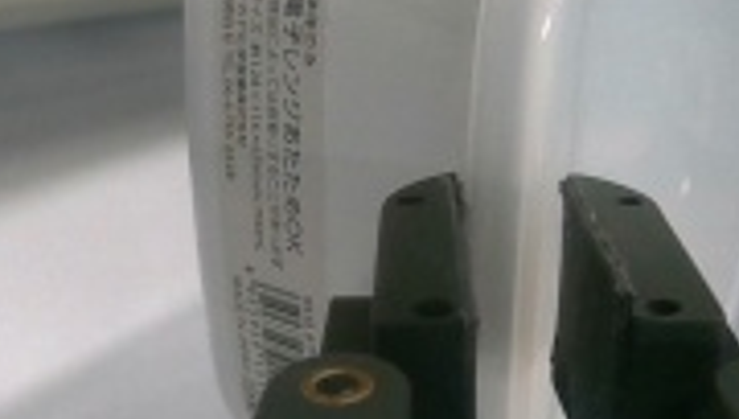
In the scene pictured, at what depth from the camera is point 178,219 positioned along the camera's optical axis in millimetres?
292

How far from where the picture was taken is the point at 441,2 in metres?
0.135

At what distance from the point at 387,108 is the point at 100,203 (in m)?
0.154

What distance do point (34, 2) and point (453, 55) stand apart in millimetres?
189

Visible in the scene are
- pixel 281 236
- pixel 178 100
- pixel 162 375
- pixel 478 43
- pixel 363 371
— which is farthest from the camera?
pixel 178 100

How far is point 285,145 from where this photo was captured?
0.557 ft

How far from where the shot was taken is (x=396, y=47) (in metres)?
0.144

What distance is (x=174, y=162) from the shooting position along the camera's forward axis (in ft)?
0.989

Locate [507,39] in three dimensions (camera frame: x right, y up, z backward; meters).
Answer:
(0.018, 0.022, -0.117)

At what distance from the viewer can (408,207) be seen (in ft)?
0.352

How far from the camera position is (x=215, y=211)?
186 mm

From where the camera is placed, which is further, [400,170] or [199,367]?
[199,367]

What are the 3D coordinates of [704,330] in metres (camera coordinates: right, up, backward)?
(0.030, -0.011, -0.077)

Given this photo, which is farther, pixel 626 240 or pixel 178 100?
pixel 178 100

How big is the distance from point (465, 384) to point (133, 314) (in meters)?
0.200

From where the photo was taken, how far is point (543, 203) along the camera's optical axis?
0.121 meters

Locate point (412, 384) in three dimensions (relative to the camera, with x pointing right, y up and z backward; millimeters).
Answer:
(4, -16, -82)

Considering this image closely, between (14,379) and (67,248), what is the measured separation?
0.140 feet

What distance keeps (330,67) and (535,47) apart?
0.050 metres

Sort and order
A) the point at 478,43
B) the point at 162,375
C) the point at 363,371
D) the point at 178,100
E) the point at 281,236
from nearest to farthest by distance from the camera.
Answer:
the point at 363,371 → the point at 478,43 → the point at 281,236 → the point at 162,375 → the point at 178,100

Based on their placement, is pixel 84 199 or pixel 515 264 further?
pixel 84 199

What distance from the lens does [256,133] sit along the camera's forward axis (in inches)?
6.84
